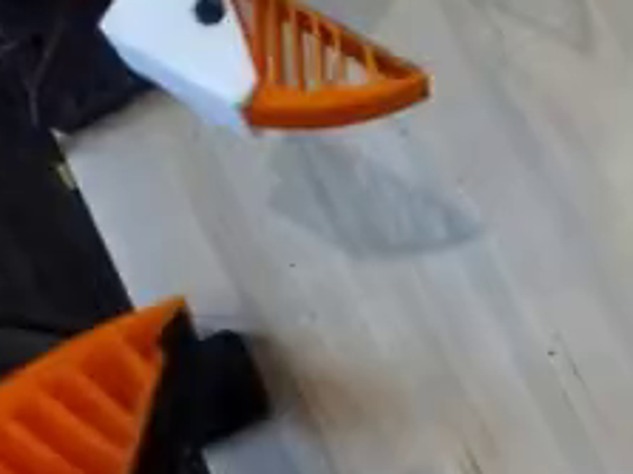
Estimate depth: pixel x=307, y=149. I need it in cm. Reply in plain English. Answer: About 53.4cm from the camera.
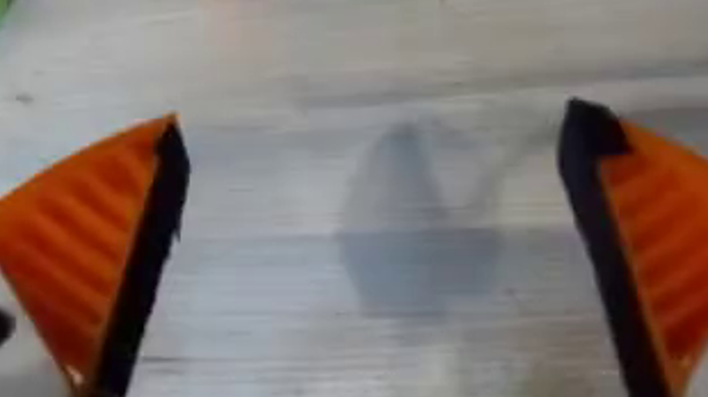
Estimate depth: pixel x=336, y=185. I need it in cm. Reply in plain English. Answer: About 37.8cm from the camera.
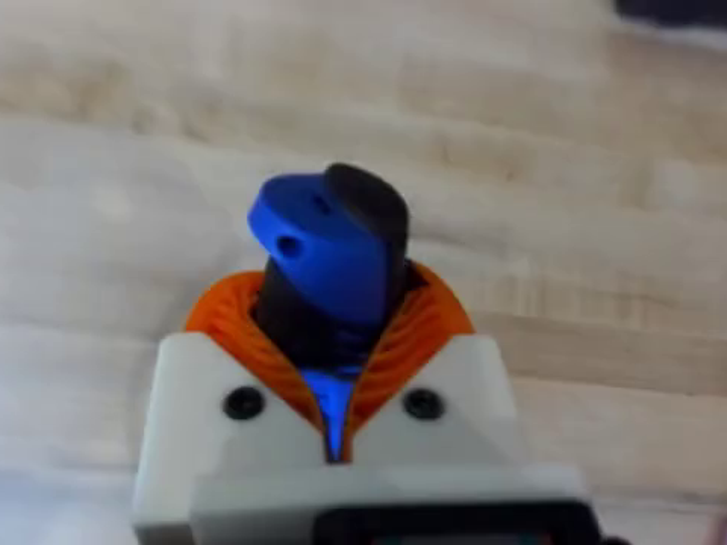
Estimate depth: pixel x=506, y=441. I need it in cm. Reply in plain English. Answer: About 12.8cm from the camera.
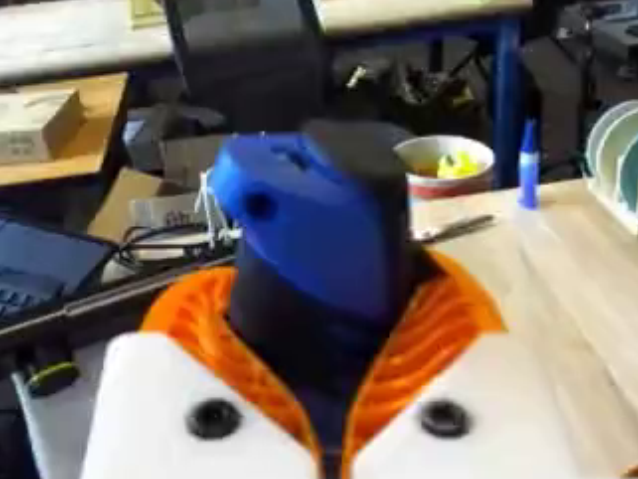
Estimate depth: pixel x=44, y=362. I need it in cm. Reply in plain English. Answer: About 27.7cm from the camera.
